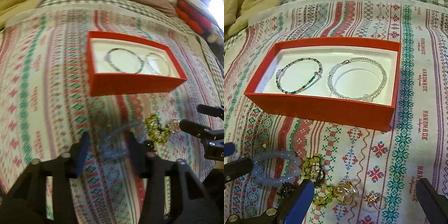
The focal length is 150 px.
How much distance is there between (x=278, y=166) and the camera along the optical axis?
0.580 feet

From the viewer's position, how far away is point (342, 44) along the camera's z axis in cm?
18.1

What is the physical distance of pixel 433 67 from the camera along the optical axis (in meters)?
0.184

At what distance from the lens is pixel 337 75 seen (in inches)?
6.70

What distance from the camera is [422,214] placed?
11.2 cm

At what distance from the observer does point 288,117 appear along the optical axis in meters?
0.202

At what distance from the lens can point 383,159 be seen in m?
0.151

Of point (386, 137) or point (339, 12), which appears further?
point (339, 12)

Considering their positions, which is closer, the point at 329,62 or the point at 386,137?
the point at 386,137

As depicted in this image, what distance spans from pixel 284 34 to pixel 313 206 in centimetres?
33.8

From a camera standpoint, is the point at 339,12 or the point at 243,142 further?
the point at 339,12

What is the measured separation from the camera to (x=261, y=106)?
0.631ft

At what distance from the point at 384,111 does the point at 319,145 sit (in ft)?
0.289

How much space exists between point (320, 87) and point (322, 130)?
0.051 metres

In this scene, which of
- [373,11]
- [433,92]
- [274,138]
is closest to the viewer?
[433,92]

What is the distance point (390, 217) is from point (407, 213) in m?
0.019

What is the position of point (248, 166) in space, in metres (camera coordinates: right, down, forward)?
(-0.119, 0.063, 0.166)

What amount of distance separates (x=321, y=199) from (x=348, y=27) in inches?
11.59

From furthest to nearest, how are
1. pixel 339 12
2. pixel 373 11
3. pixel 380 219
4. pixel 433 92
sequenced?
pixel 339 12
pixel 373 11
pixel 433 92
pixel 380 219

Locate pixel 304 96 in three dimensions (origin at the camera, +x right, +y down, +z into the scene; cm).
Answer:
(-3.0, -1.5, 13.9)

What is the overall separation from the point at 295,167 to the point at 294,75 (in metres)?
0.112

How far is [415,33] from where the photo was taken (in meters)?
0.216

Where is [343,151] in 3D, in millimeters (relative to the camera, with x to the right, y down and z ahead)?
(8, 44, 165)
